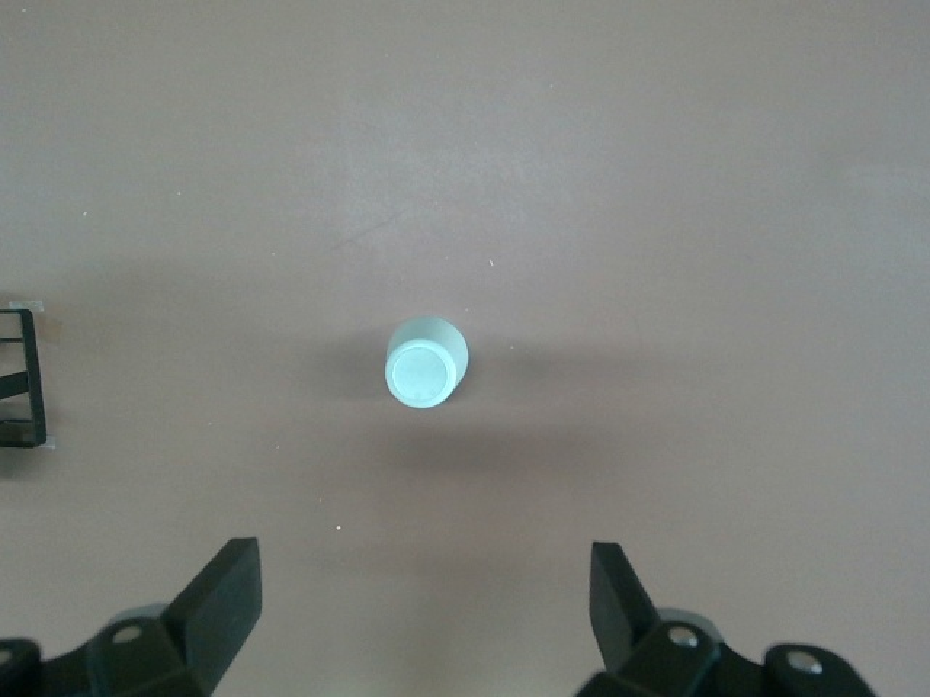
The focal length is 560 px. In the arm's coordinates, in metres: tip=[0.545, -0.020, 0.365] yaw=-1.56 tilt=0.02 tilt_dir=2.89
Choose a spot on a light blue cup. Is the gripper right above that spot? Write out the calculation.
Light blue cup: at (427, 352)
Going straight down, the gripper lands at: (453, 376)
Gap right in the image ≈ -0.020 m
Gap up in the image ≈ 0.020 m
Image right, in the arm's axes = (cos(yaw), sin(yaw)) = (cos(-1.56), sin(-1.56)) = (0.011, -1.000)
Image up, in the arm's axes = (-sin(yaw), cos(yaw)) = (1.000, 0.011)
Move = gap right * image right + gap up * image up = -0.020 * (0.011, -1.000) + 0.020 * (1.000, 0.011) = (0.020, 0.020) m
New position = tip + move = (0.545, -0.020) + (0.020, 0.020) = (0.565, 0.000) m
Distance to move = sqrt(0.020^2 + 0.020^2) = 0.028 m
Lined up (within 0.02 m)? 0.028 >= 0.02, so no
